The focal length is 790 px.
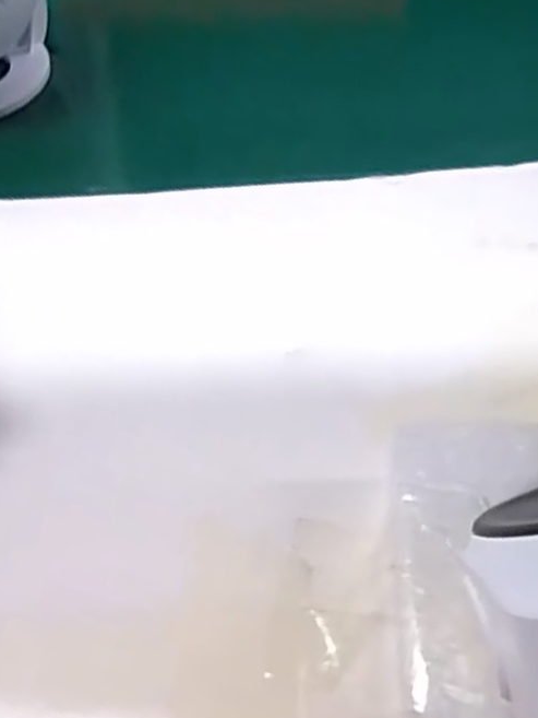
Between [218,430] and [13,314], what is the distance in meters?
0.12

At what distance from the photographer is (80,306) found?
14.21 inches

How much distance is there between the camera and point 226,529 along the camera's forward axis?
0.965ft

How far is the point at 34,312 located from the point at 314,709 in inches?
8.46

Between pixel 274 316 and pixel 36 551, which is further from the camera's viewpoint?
pixel 274 316

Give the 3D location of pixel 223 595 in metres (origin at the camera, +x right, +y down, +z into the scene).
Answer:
(-0.017, 0.085, 0.279)

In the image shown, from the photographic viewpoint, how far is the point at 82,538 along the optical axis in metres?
0.29

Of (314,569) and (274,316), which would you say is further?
(274,316)

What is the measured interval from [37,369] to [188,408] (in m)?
0.07

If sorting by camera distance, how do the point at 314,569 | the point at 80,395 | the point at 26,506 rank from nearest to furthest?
1. the point at 314,569
2. the point at 26,506
3. the point at 80,395

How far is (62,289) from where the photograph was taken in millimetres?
369

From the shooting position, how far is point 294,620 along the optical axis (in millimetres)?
266

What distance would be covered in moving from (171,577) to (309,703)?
7.0 cm

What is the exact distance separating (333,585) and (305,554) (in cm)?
1.5

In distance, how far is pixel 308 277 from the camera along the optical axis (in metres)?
0.36

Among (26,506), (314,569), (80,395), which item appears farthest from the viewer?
(80,395)

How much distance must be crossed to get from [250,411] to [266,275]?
0.07 metres

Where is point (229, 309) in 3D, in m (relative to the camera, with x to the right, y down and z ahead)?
(-0.018, -0.021, 0.355)

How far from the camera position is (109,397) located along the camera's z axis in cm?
33.2

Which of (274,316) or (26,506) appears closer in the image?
(26,506)

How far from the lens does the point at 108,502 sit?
0.30 metres

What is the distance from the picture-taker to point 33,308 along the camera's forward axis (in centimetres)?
36.2

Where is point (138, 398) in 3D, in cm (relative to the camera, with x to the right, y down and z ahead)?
(-5.6, 1.7, 33.2)
